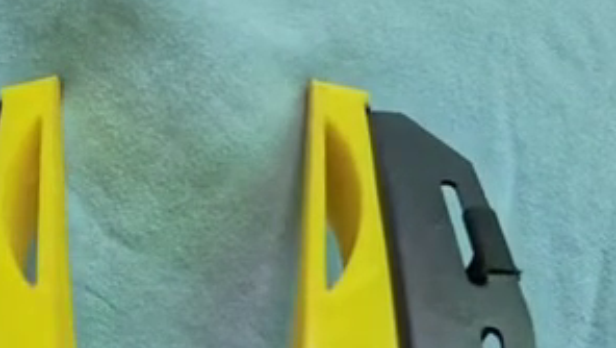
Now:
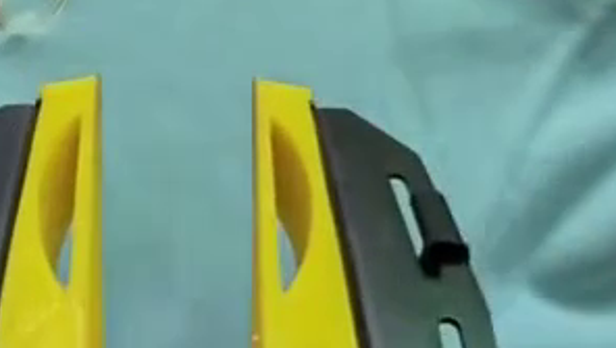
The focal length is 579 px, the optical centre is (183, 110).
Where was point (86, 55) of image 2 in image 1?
out of view
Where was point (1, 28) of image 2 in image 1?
out of view
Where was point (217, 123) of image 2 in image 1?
out of view
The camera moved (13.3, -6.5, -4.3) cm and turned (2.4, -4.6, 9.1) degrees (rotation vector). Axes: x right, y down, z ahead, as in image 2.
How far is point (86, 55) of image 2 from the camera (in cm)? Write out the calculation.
In image 1: out of view, so can't triangulate
Estimated depth ~ 26.7 cm
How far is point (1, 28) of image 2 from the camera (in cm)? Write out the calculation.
In image 1: out of view, so can't triangulate
Estimated depth ~ 28.0 cm
